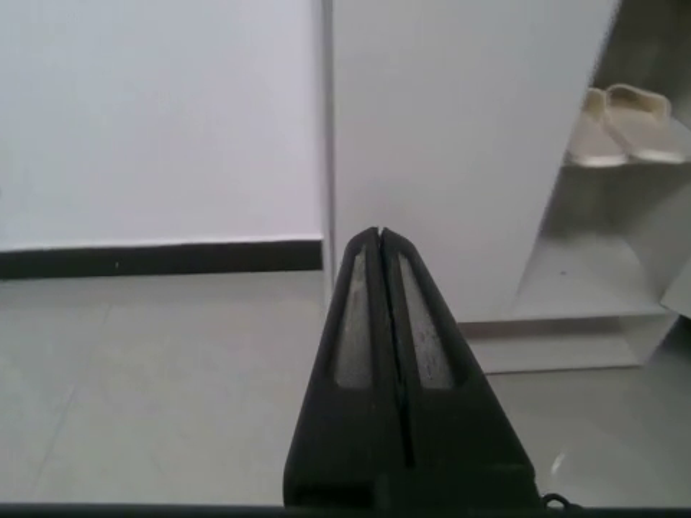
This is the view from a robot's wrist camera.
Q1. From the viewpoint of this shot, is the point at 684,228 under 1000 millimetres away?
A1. Yes

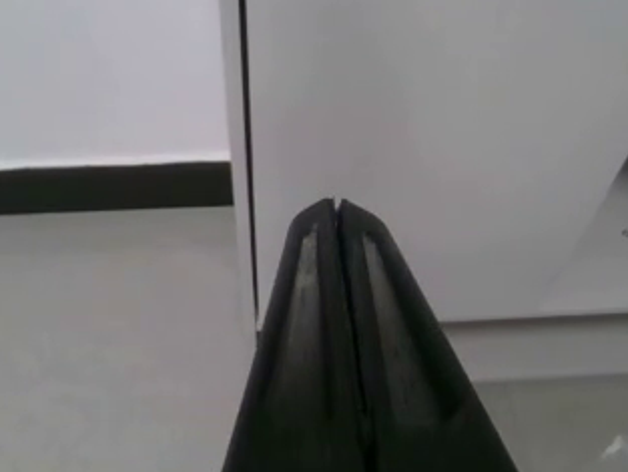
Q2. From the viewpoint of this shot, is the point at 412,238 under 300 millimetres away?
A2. No

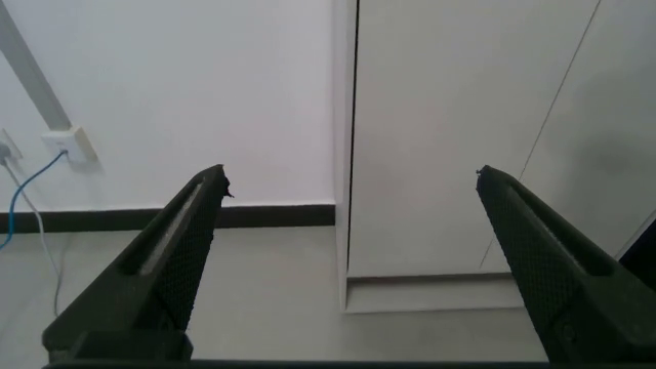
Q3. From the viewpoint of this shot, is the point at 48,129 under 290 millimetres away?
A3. No

